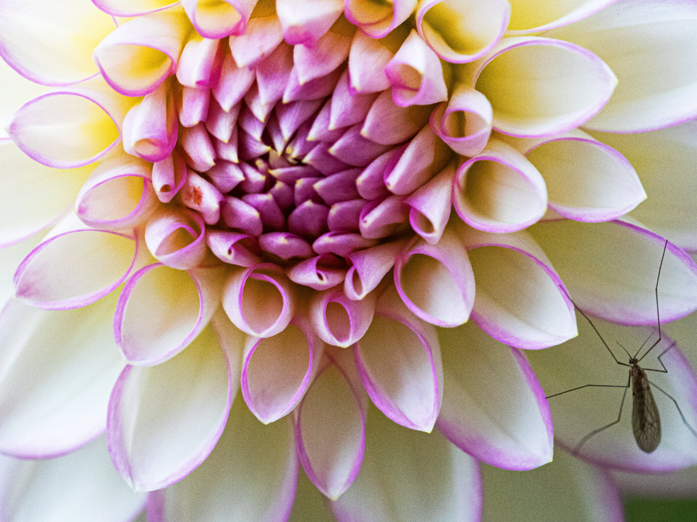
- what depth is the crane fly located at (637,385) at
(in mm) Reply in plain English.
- Roughly 123 mm.
